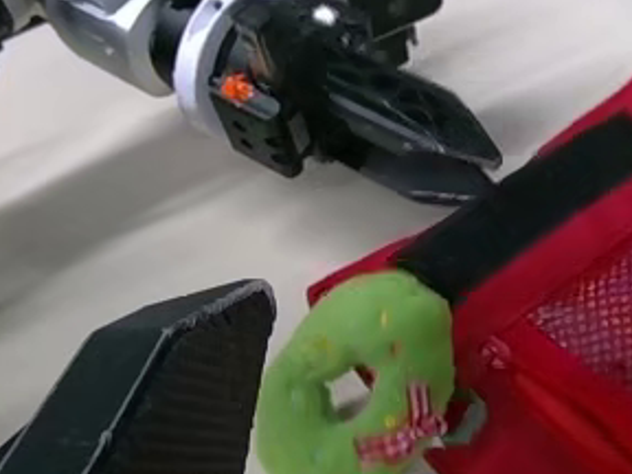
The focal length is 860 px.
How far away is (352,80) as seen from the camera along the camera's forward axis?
29.6 centimetres

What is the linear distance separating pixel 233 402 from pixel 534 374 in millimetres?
198

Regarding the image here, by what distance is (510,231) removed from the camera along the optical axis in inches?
11.99

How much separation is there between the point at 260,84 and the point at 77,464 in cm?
26.5

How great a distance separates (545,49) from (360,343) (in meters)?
0.252

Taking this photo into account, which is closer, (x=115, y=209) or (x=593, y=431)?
(x=593, y=431)

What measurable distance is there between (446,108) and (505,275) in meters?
0.061

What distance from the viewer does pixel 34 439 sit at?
6.9cm

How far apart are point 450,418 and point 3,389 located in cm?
17.0

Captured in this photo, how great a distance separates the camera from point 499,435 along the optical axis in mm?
267

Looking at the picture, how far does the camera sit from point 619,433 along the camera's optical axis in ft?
0.811

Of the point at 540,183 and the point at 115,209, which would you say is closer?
the point at 540,183

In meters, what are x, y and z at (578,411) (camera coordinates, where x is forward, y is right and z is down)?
(0.258, 0.081, 0.054)

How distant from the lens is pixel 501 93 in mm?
418

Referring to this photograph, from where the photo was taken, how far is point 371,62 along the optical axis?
11.74 inches

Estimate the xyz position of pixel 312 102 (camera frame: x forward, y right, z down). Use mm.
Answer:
(315, 0, -49)

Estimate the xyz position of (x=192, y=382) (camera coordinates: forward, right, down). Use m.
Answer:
(0.079, -0.011, 0.013)

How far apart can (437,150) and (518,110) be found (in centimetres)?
13.5

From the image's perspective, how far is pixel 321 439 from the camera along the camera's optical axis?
0.266m

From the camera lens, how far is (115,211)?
0.410 metres
